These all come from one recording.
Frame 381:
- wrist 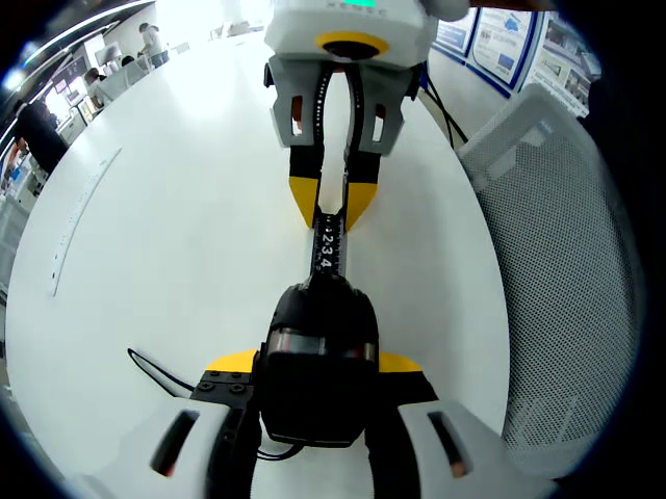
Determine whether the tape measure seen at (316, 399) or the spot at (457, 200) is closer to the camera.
the tape measure seen at (316, 399)
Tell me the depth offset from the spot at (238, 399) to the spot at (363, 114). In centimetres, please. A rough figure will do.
approximately 5 cm
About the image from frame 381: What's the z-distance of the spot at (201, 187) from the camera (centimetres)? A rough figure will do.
approximately 20 cm
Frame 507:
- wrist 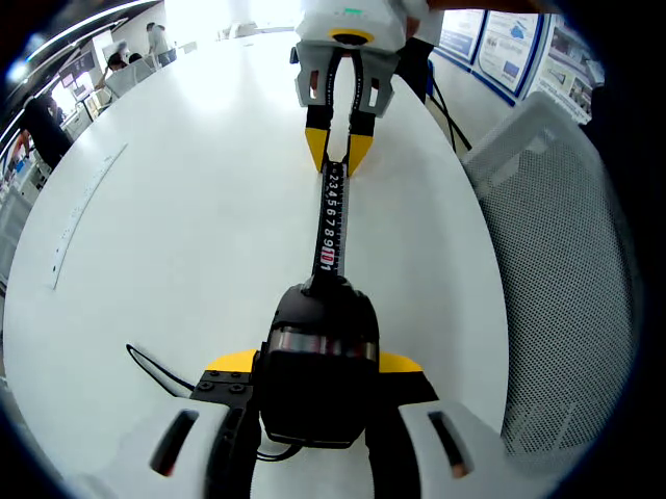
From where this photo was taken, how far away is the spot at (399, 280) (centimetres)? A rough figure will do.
approximately 17 cm
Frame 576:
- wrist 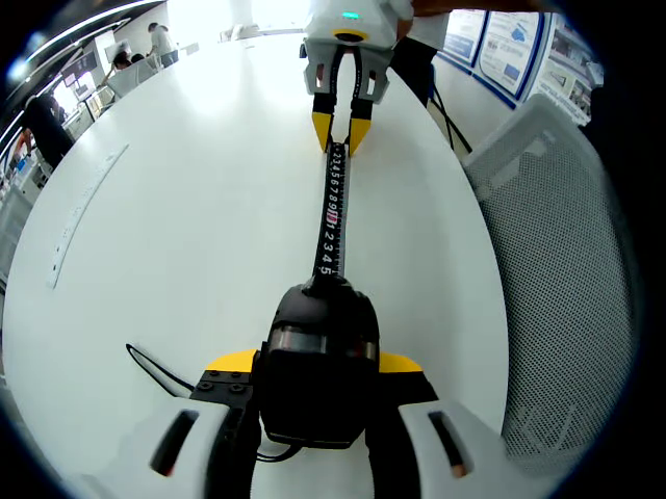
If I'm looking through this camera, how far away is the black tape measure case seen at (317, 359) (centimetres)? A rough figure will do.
approximately 6 cm
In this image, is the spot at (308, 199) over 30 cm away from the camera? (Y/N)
N
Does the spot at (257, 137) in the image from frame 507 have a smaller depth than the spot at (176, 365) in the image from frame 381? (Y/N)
N
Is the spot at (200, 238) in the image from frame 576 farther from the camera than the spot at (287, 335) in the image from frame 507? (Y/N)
Y
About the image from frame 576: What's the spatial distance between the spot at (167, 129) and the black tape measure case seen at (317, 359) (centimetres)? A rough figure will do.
approximately 42 cm
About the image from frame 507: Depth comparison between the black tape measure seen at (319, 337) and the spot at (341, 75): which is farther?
the spot at (341, 75)
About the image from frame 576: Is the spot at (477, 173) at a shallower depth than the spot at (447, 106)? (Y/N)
Y
